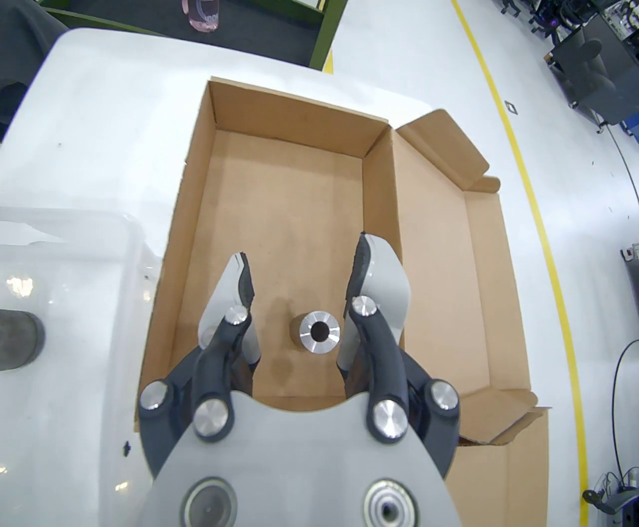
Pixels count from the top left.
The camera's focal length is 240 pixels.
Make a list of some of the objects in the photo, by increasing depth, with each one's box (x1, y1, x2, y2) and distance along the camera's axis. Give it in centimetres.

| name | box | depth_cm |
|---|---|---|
| silver metal cylinder | [290, 310, 340, 354] | 22.5 |
| open cardboard box | [140, 79, 548, 527] | 30.6 |

